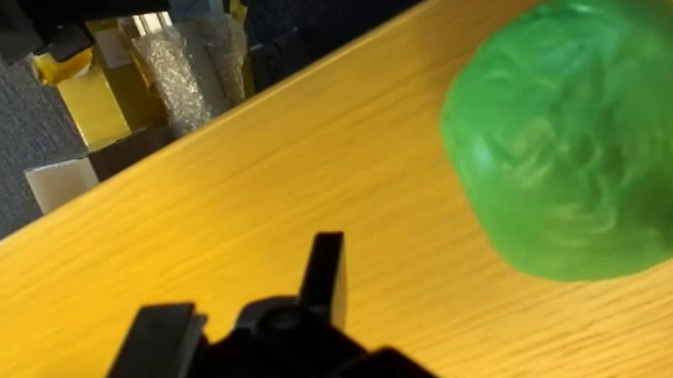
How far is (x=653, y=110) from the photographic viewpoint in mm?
138

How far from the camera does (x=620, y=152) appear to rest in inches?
5.48

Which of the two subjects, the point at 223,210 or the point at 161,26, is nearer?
the point at 223,210

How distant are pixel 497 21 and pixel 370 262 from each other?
0.10 m

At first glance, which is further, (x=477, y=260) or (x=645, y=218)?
(x=477, y=260)

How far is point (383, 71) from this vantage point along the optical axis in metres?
0.22

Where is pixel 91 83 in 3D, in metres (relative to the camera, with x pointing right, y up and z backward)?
(-0.255, 0.112, -0.716)

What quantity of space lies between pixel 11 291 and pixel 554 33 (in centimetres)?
24.9

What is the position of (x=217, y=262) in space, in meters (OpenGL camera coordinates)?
(-0.046, -0.029, -0.264)

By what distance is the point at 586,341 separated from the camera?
24.0 centimetres

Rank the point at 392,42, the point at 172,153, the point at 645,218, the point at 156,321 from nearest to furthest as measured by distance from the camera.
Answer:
1. the point at 156,321
2. the point at 645,218
3. the point at 392,42
4. the point at 172,153

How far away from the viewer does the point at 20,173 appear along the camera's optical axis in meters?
1.20

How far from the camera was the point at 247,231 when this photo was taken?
0.26 m

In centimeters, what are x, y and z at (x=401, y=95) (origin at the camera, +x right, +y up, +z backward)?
(2.3, 3.3, -22.5)

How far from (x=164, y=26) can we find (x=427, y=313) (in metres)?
0.55

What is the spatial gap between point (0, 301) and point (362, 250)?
0.16 metres

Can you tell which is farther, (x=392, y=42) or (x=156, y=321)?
(x=392, y=42)

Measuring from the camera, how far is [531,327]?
0.24m

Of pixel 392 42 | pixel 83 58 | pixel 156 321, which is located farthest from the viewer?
pixel 83 58

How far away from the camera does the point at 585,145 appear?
14.0 centimetres

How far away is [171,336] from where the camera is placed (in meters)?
0.11

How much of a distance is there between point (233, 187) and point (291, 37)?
2.537 feet

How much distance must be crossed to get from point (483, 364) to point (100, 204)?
0.16 metres
